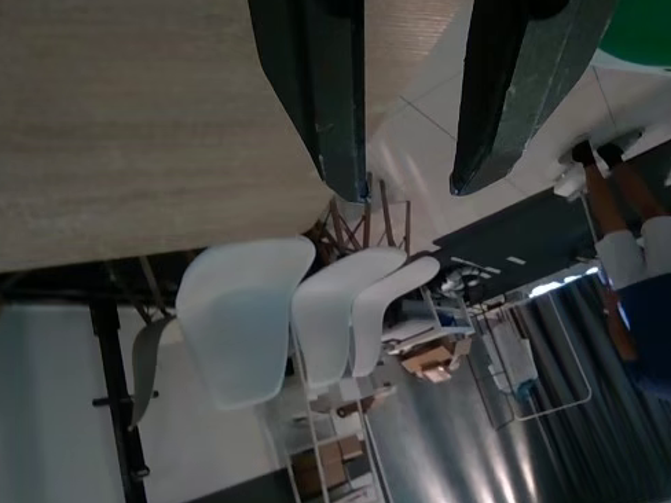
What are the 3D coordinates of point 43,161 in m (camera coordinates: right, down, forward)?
(-0.229, -0.071, 0.442)

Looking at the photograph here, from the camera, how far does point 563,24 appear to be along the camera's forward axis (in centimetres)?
6.5

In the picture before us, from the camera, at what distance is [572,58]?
71 millimetres

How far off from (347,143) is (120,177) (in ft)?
1.493

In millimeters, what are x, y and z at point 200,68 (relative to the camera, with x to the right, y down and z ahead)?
(-95, -129, 393)

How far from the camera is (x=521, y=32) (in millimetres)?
66

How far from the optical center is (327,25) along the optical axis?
0.224 ft

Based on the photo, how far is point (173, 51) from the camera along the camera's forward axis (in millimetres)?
373

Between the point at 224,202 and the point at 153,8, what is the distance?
0.269 metres

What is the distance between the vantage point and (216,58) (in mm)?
389

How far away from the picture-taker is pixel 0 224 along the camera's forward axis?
510mm

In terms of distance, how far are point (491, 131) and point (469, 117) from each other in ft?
0.034

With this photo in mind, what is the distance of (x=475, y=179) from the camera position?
96 mm

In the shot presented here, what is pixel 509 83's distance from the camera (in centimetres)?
7.3

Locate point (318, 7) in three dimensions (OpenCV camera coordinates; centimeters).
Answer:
(-0.2, -2.9, 6.6)

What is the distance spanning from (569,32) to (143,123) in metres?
0.413

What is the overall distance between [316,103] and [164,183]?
473 mm

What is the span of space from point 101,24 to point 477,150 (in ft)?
1.058
